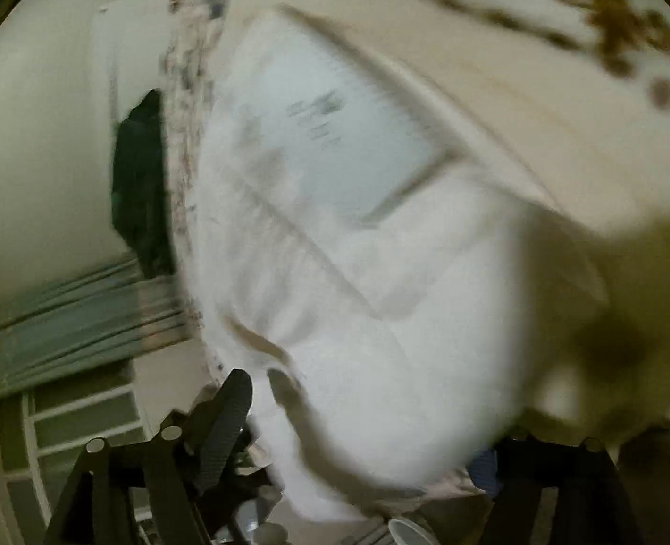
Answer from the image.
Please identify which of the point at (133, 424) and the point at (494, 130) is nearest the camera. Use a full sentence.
Between the point at (133, 424) and the point at (494, 130), the lens is nearest to the point at (494, 130).
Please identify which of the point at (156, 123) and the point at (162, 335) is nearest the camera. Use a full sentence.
Between the point at (156, 123) and the point at (162, 335), the lens is nearest to the point at (156, 123).
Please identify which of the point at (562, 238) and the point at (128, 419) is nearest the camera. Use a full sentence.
Between the point at (562, 238) and the point at (128, 419), the lens is nearest to the point at (562, 238).
